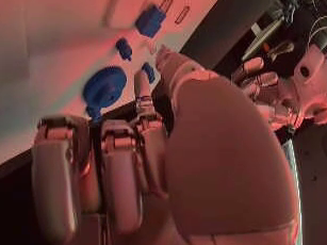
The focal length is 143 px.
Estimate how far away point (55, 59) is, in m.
0.094
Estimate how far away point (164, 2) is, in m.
0.132
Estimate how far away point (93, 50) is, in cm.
12.3
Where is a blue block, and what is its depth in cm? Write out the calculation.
Pixel: (149, 21)
Endpoints: (141, 33), (159, 8)
Size in pixels = √((159 − 141)² + (33 − 8)²) = 31 px
Real size ≈ 2.6 cm
Distance from the camera = focal length × real size ÷ size in pixels = 143 × 2.6 ÷ 31 = 12.0 cm
